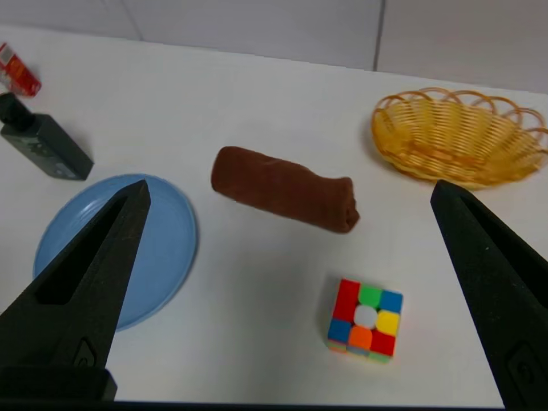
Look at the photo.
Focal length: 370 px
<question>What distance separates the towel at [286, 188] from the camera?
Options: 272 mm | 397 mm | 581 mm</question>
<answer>397 mm</answer>
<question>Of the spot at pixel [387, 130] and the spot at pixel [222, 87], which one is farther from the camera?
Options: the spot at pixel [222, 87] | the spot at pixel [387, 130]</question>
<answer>the spot at pixel [222, 87]</answer>
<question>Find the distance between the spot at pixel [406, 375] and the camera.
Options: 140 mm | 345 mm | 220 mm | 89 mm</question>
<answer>345 mm</answer>
